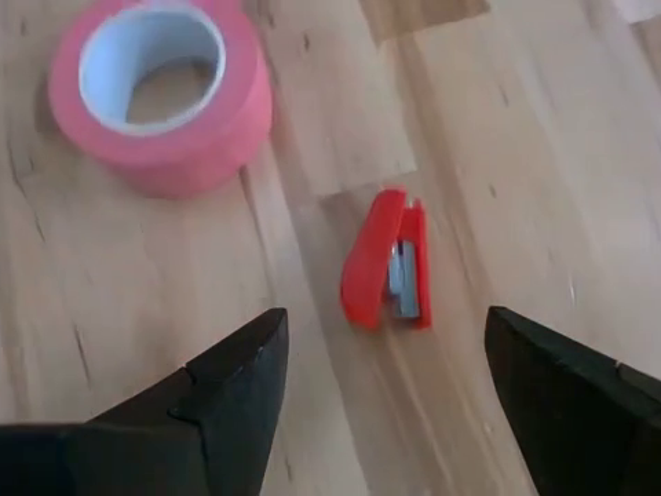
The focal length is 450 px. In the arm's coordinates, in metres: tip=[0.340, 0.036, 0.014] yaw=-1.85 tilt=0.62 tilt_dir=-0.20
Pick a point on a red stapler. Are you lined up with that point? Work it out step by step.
Red stapler: pixel (387, 262)
Spot straight below the gripper: (389, 332)
Offset right in the picture: about 0.000 m
Offset up in the picture: about 0.019 m
Picture right, in the arm's axes = (cos(yaw), sin(yaw)) = (cos(-1.85), sin(-1.85)) = (-0.276, -0.961)
Picture up, in the arm's axes = (-sin(yaw), cos(yaw)) = (0.961, -0.276)
Move = offset right * picture right + offset up * picture up = 0.000 * (-0.276, -0.961) + 0.019 * (0.961, -0.276) = (0.018, -0.005) m
New position = tip + move = (0.340, 0.036) + (0.018, -0.005) = (0.358, 0.031) m
Length of the move = sqrt(0.018^2 + (-0.005)^2) = 0.019 m
Lined up (within 0.02 m)? 0.019 < 0.02, so yes
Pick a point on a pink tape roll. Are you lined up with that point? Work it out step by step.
Pink tape roll: pixel (175, 156)
Spot straight below the gripper: (389, 332)
Offset right in the picture: about -0.060 m
Offset up in the picture: about 0.047 m
Picture right, in the arm's axes = (cos(yaw), sin(yaw)) = (cos(-1.85), sin(-1.85)) = (-0.276, -0.961)
Picture up, in the arm's axes = (-sin(yaw), cos(yaw)) = (0.961, -0.276)
Move = offset right * picture right + offset up * picture up = -0.060 * (-0.276, -0.961) + 0.047 * (0.961, -0.276) = (0.062, 0.045) m
New position = tip + move = (0.340, 0.036) + (0.062, 0.045) = (0.402, 0.081) m
Length of the move = sqrt(0.062^2 + 0.045^2) = 0.077 m
Lined up (within 0.02 m)? 0.077 >= 0.02, so no
